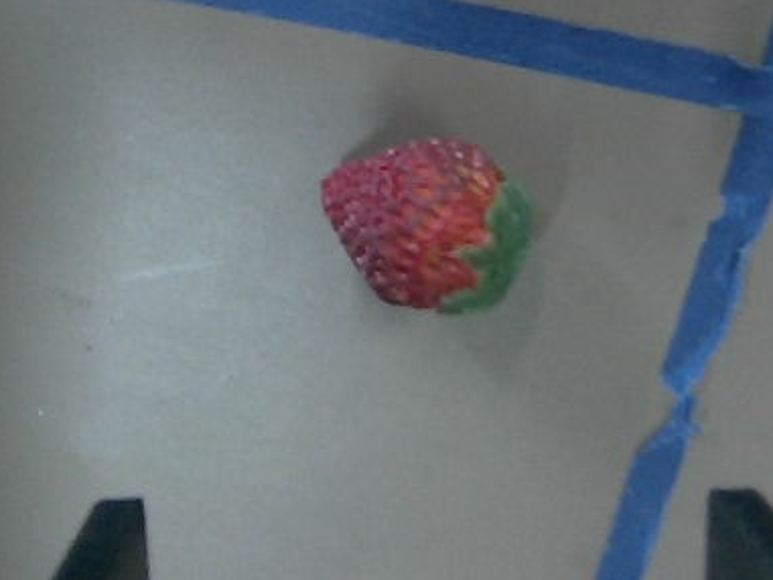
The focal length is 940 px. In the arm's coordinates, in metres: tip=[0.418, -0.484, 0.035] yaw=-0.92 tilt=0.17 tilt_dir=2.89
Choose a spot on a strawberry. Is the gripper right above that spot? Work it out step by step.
Strawberry: pixel (431, 222)
Where the gripper would land: (433, 416)
Gap right in the image ~ 0.001 m
Gap up in the image ~ 0.049 m
Image right, in the arm's axes = (cos(yaw), sin(yaw)) = (cos(-0.92), sin(-0.92)) = (0.606, -0.796)
Image up, in the arm's axes = (-sin(yaw), cos(yaw)) = (0.796, 0.606)
Move = gap right * image right + gap up * image up = 0.001 * (0.606, -0.796) + 0.049 * (0.796, 0.606) = (0.040, 0.029) m
Goal = tip + move = (0.418, -0.484) + (0.040, 0.029) = (0.458, -0.455) m
Distance to move = sqrt(0.040**2 + 0.029**2) = 0.049 m
Lined up (within 0.02 m)? 0.049 >= 0.02, so no
